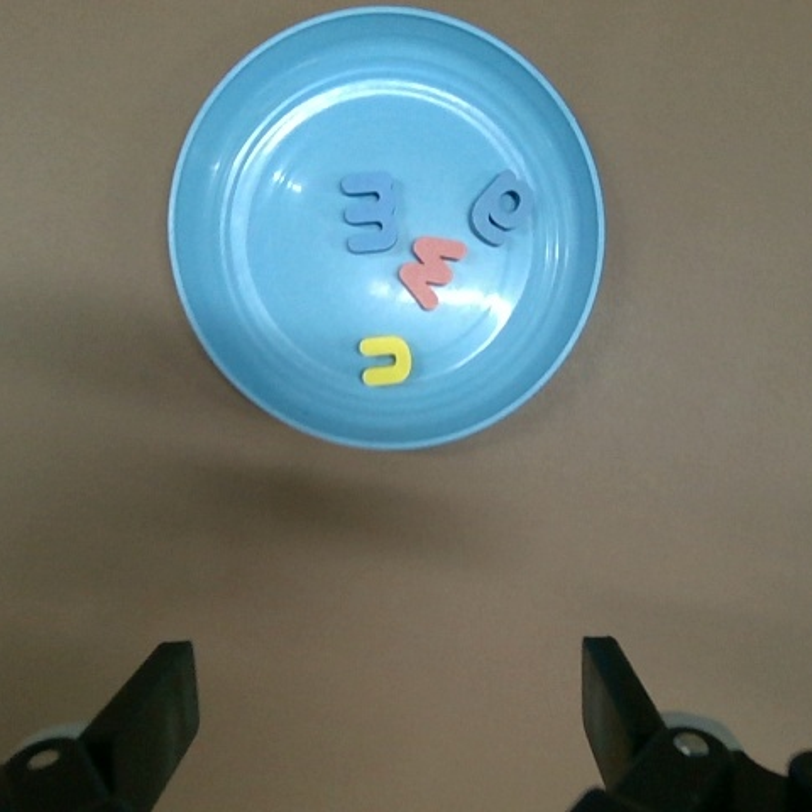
Relative to the jaws, the side-to-side position of the blue round plate @ (235,119) is 3 in left.
